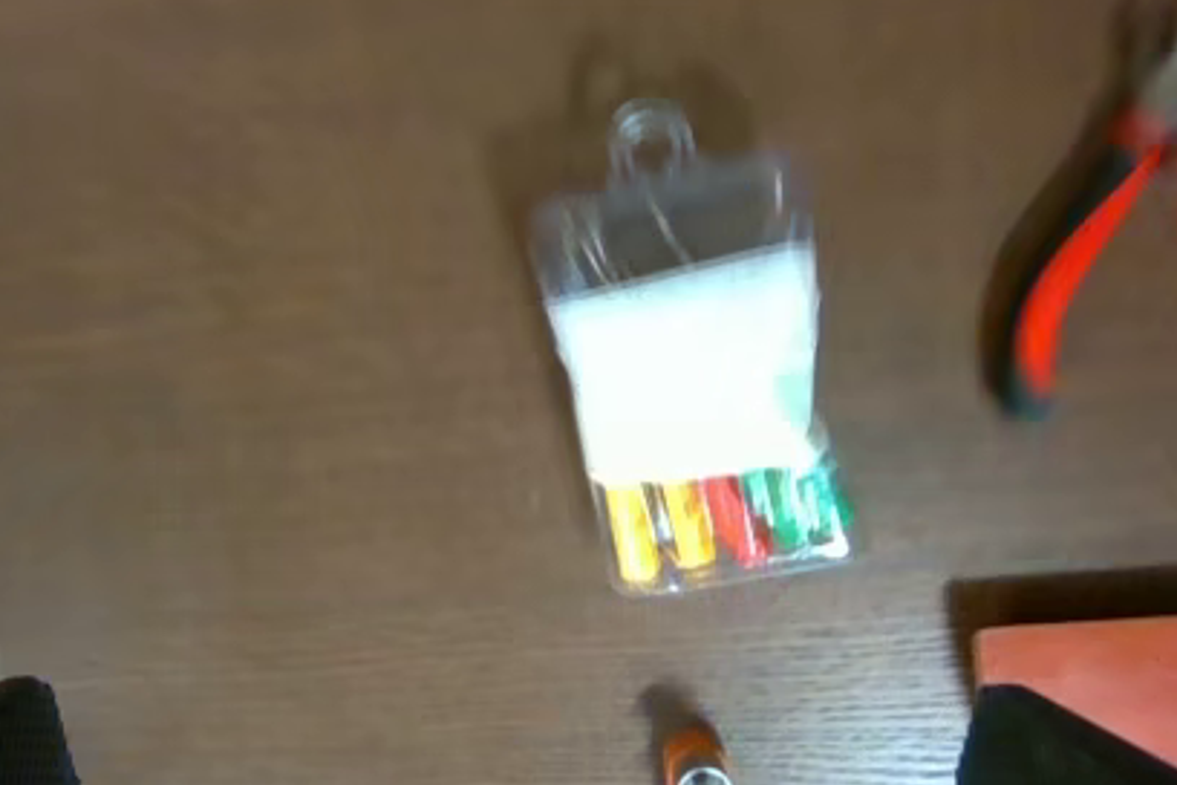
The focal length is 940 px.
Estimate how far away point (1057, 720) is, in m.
0.08
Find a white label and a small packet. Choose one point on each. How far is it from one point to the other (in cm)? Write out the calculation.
White label: pixel (682, 344), depth: about 23.1 cm
Small packet: pixel (676, 252), depth: about 23.3 cm
Gap across the image: about 2.3 cm
Depth gap = 23.3 - 23.1 = 0.2 cm
Distance = sqrt(gap across the image^2 + depth gap^2) = sqrt(2.3^2 + 0.2^2) = 2.3 cm
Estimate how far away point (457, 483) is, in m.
0.28
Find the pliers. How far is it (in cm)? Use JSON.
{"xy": [1169, 128], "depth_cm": 23.9}
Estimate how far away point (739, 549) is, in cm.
25.5
